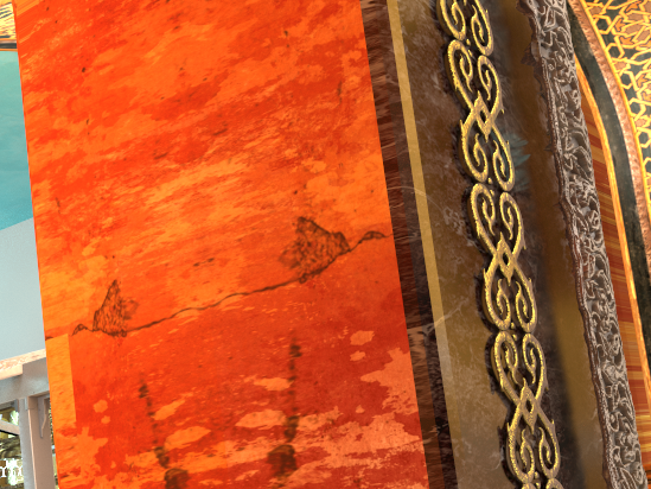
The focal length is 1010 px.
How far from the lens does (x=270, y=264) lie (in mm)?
2259

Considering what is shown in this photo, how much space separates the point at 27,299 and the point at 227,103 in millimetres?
8812

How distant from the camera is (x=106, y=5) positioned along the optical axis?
268 cm

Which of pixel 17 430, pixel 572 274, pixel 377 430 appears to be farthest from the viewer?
pixel 17 430

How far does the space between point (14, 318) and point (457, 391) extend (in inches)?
371

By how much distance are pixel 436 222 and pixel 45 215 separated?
1112 millimetres

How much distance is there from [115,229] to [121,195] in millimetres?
83

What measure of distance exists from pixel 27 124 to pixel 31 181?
0.15m

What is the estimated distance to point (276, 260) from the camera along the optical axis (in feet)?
7.38

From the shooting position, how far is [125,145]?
2.58 meters

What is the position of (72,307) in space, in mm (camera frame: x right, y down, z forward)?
(-603, 162, 2632)

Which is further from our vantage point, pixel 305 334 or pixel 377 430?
pixel 305 334

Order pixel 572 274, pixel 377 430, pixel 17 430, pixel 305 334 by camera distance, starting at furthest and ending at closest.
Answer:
pixel 17 430 > pixel 572 274 > pixel 305 334 > pixel 377 430

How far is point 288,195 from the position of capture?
7.39ft

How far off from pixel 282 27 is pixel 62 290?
2.86 ft

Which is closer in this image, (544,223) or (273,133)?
(273,133)

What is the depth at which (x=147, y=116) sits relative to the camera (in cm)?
255

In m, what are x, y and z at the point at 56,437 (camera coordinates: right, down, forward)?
(-0.64, 0.48, 2.62)

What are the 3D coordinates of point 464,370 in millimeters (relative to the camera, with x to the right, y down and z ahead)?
(286, 258, 2046)

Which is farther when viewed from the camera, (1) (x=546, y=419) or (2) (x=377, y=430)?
(1) (x=546, y=419)

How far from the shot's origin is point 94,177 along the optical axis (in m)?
2.64

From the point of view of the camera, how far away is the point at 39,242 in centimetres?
274

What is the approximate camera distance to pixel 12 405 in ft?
27.6
